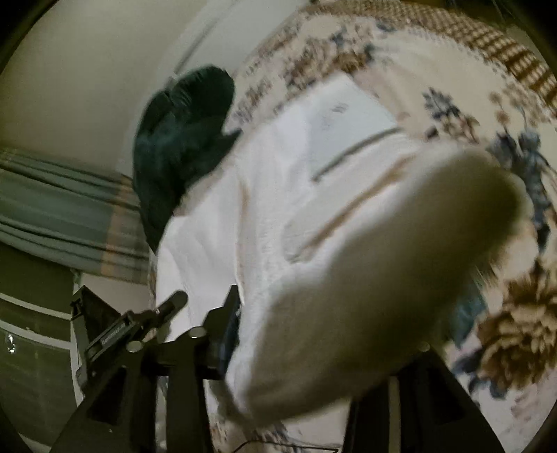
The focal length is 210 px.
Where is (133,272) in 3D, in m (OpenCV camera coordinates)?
(-1.069, 0.268, 1.336)

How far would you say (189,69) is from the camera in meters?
1.111

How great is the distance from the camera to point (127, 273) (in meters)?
1.302

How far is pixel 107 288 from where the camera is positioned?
3.744 ft

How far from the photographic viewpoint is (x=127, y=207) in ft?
4.956

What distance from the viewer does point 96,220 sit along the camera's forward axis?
49.61 inches

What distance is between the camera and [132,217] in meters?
1.507

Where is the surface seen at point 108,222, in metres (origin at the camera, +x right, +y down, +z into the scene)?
(-1.349, -0.116, 1.335)

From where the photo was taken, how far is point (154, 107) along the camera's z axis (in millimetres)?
813

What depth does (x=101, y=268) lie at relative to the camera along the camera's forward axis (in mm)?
1162

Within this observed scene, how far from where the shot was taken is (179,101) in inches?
31.97

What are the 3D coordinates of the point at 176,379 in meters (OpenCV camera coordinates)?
(-0.034, 0.048, 0.055)
